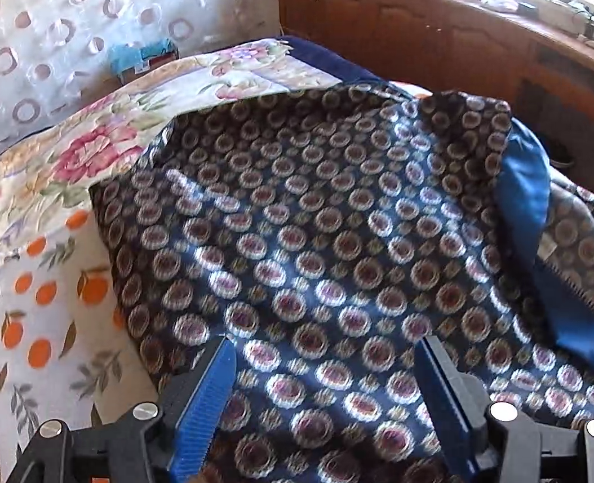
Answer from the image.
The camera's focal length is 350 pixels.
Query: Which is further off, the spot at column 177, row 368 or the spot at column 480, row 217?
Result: the spot at column 480, row 217
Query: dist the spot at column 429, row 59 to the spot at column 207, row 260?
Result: 1485 millimeters
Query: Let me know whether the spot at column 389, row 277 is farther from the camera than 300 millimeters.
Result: no
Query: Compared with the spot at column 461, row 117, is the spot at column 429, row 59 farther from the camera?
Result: yes
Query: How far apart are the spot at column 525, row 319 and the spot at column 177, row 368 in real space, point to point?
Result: 179 millimeters
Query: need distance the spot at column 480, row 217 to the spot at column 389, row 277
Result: 80 millimeters
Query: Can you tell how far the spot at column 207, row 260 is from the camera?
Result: 174 millimeters
